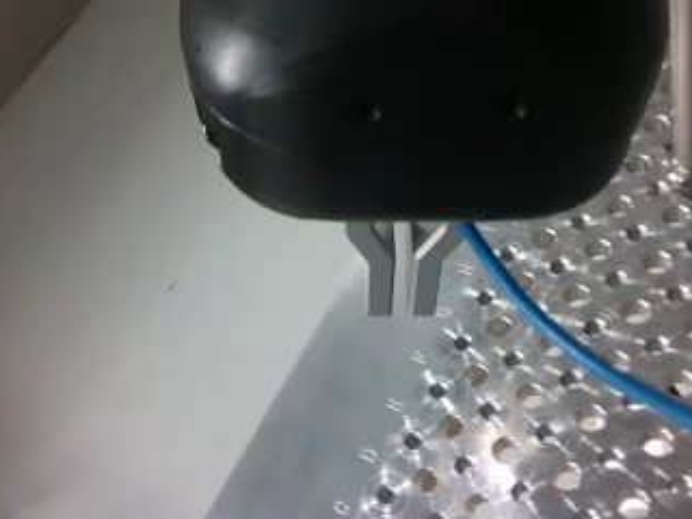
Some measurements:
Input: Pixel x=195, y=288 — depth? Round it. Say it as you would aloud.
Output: four feet
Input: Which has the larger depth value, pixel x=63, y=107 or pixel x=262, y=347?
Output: pixel x=63, y=107
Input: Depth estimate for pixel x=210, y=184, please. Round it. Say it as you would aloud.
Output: five feet
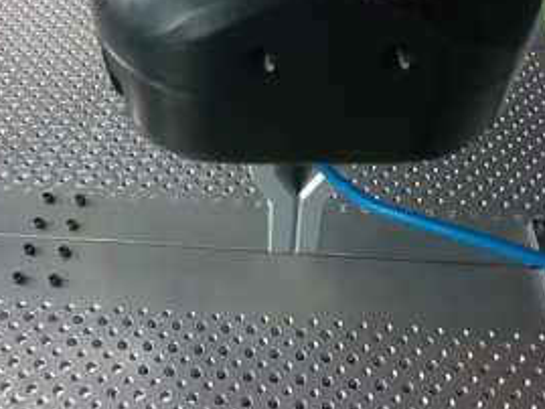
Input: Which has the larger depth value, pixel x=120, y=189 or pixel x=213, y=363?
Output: pixel x=120, y=189
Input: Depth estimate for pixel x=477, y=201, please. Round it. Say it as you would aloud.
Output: two feet
